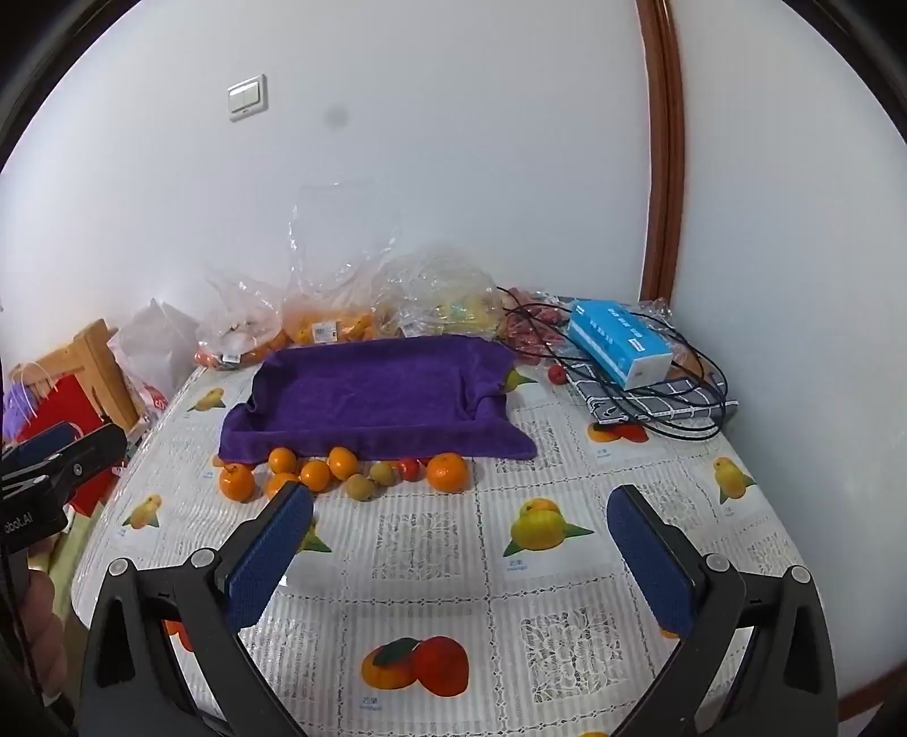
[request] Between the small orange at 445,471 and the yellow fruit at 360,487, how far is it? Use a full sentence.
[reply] distance from the yellow fruit at 360,487 to the small orange at 445,471 is roughly 87 millimetres
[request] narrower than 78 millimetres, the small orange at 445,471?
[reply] yes
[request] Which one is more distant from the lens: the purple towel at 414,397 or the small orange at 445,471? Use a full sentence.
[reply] Comparing the purple towel at 414,397 with the small orange at 445,471, the object at greater depth is the purple towel.
